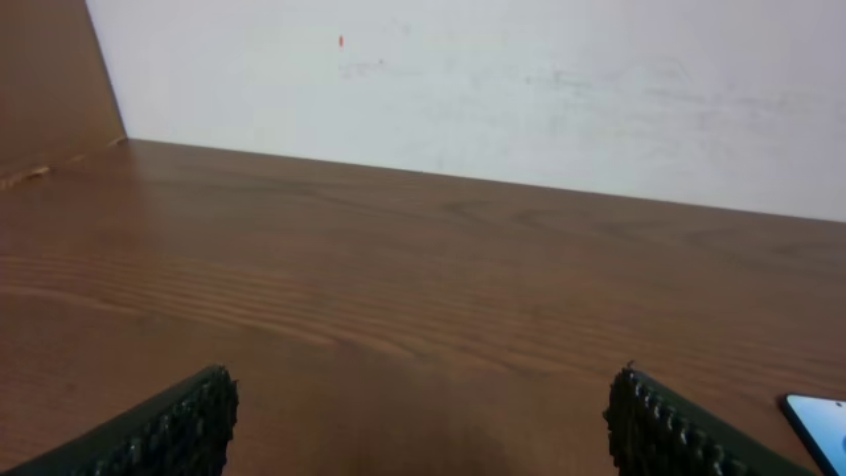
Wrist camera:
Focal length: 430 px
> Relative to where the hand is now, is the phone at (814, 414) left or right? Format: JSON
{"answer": "right"}
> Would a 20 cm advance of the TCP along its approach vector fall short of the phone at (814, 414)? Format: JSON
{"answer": false}
